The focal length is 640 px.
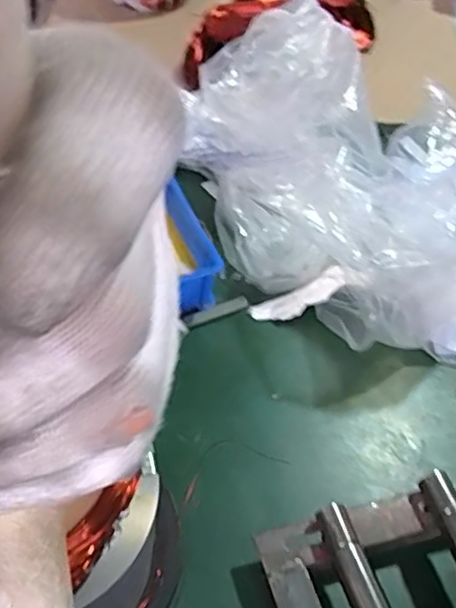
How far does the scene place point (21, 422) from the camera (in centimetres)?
10.1

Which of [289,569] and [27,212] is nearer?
[27,212]

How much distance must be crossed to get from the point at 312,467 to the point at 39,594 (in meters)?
0.354

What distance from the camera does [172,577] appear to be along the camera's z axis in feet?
1.419

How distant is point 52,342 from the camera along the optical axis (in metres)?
0.096

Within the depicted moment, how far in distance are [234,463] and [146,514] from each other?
0.626 ft

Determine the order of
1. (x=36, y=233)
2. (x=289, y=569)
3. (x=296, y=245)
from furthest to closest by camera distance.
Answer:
(x=296, y=245)
(x=289, y=569)
(x=36, y=233)

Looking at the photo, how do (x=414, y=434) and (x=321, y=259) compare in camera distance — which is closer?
(x=414, y=434)

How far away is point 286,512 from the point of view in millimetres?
488

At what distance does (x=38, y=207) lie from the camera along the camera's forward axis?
0.270 feet

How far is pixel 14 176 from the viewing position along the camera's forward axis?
8.3 cm

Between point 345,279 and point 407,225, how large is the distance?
0.227ft

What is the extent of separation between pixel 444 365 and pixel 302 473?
188mm

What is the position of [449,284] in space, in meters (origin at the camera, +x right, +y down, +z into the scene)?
(0.201, -0.015, 0.603)

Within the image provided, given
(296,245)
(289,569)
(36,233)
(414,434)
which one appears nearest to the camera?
(36,233)

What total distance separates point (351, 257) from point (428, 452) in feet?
0.627

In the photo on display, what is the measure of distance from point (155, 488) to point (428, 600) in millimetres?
253

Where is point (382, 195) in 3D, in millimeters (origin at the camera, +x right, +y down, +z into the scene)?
(135, -92, 595)

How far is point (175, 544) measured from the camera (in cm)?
44.8

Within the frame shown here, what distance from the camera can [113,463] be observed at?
0.126 meters

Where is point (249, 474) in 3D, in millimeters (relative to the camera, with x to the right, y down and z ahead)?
(18, 140, 509)

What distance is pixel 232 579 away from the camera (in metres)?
0.445

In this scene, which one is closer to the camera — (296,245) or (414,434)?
(414,434)
